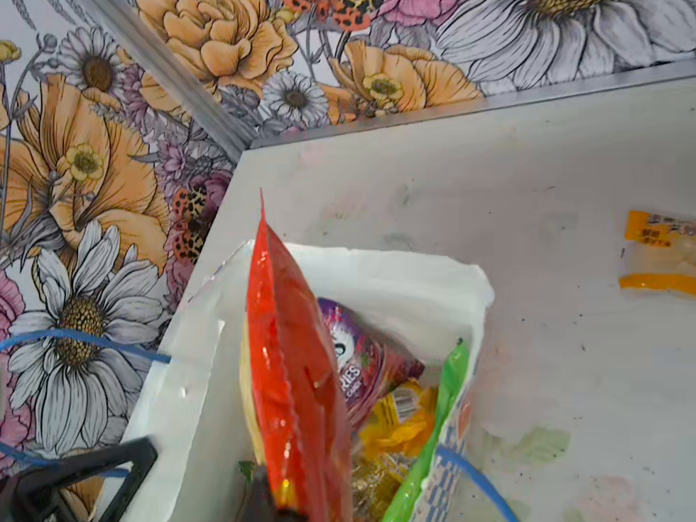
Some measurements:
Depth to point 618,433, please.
Point 618,433 has a depth from the camera of 456 mm.
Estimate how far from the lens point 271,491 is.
The depth of point 271,491 is 83 mm.
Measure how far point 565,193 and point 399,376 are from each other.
From point 565,193 to point 399,376 it is 273 mm.
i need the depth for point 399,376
The distance from the camera to point 399,376 is 505 mm.
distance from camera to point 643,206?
Seen from the camera, point 643,206 lies at a depth of 532 mm.
